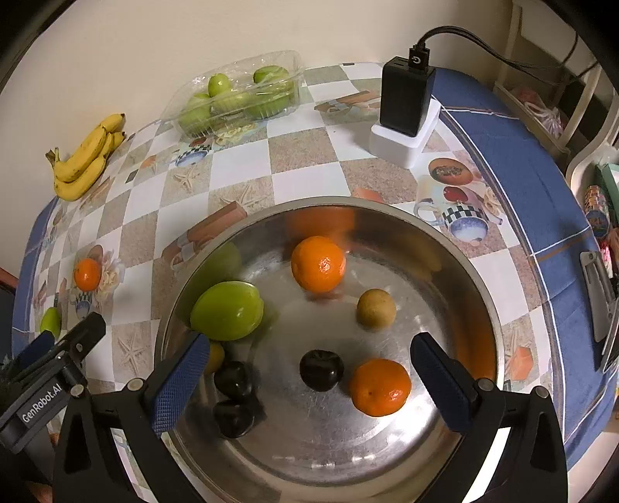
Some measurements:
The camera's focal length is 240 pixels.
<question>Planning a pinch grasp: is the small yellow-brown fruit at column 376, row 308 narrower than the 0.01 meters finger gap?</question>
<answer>No</answer>
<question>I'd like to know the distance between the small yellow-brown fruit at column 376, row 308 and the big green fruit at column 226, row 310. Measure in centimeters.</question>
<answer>That's roughly 9 centimeters.</answer>
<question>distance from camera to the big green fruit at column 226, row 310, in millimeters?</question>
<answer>I'd estimate 140 millimeters.</answer>
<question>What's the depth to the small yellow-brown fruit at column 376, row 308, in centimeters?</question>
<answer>Looks like 14 centimeters.</answer>
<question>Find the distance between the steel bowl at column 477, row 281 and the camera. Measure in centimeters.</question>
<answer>12 centimeters or so.</answer>
